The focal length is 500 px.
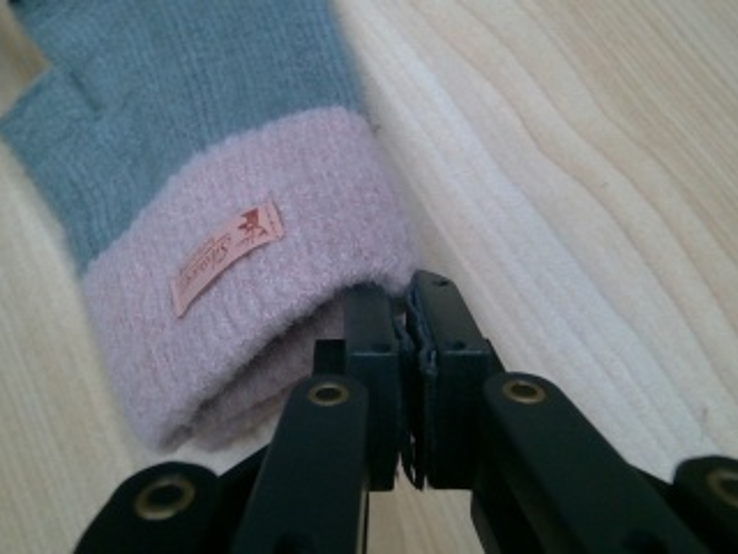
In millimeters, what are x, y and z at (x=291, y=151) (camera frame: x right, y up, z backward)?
(-21, 34, -136)

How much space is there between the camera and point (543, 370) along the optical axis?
153mm

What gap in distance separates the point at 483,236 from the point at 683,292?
6.5 cm

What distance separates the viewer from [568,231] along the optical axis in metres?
0.164

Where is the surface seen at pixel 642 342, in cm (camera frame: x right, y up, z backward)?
(8.4, -2.0, -15.6)

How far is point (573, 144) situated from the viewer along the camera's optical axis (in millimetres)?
171

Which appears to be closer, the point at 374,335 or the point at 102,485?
the point at 374,335

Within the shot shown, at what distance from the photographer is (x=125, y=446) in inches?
5.63

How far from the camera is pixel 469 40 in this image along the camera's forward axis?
180 millimetres

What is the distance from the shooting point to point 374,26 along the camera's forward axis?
179mm

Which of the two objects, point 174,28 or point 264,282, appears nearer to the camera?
point 264,282

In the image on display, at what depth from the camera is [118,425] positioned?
14.4cm

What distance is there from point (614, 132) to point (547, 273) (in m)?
0.057

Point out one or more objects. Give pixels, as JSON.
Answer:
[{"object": "small label", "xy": [227, 257]}]

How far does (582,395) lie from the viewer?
0.497 feet

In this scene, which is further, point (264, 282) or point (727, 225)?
point (727, 225)

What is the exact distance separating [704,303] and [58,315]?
0.661ft
